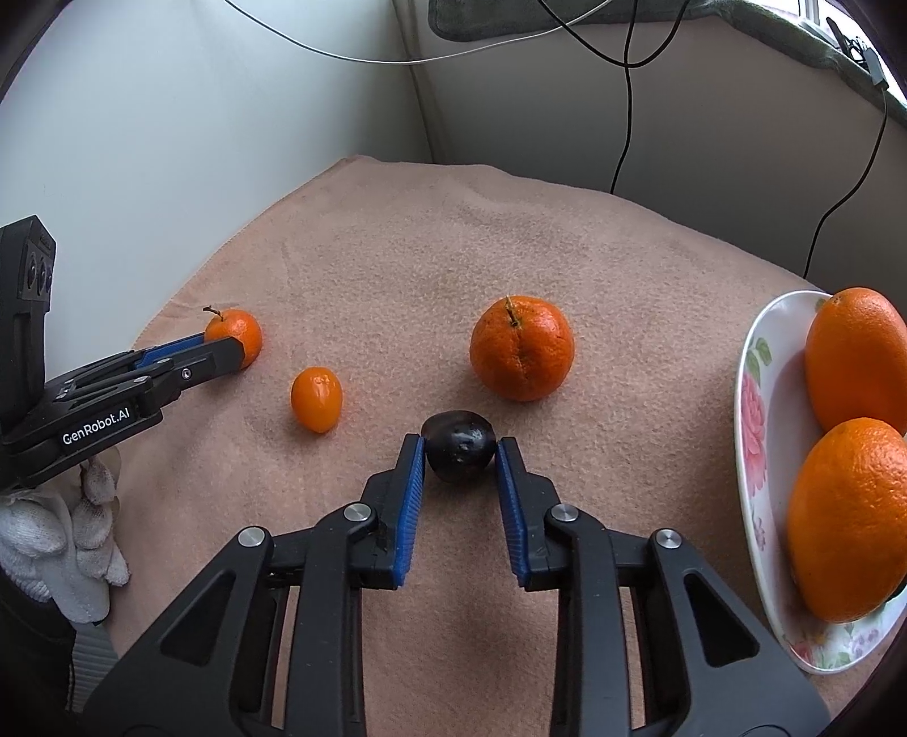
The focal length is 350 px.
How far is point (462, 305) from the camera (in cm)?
17.4
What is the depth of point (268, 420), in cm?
15.4
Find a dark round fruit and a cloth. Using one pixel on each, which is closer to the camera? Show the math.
Dark round fruit: pixel (461, 444), depth ≈ 11.3 cm
Cloth: pixel (369, 275), depth ≈ 20.1 cm
Compare the depths: 11.3 < 20.1
Closer: dark round fruit
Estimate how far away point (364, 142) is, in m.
0.34
